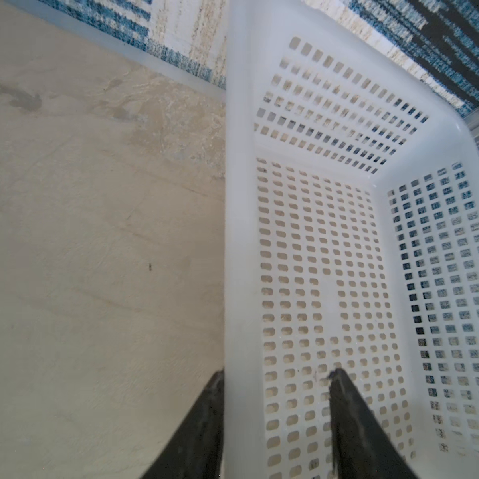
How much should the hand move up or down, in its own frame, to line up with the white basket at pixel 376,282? Down 6.1cm.
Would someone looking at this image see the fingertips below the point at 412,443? No.
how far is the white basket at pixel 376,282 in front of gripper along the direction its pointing 14.8cm.
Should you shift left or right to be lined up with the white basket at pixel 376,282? Right.
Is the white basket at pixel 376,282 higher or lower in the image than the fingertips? Higher.
